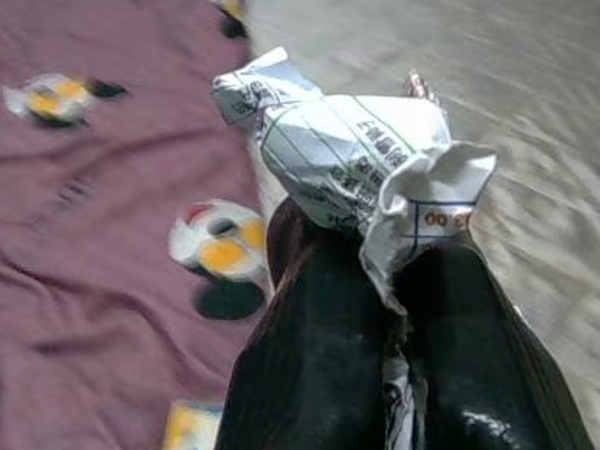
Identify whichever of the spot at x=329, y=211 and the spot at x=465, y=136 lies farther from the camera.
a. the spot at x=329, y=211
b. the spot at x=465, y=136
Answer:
b.
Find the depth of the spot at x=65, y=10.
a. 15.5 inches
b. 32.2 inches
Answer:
b.
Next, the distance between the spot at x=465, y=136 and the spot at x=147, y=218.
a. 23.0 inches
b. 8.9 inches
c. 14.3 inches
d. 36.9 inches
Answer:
c.
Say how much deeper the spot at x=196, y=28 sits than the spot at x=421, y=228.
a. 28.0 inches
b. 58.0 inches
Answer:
a.
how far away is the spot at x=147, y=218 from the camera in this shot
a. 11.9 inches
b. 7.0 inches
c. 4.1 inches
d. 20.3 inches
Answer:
d.
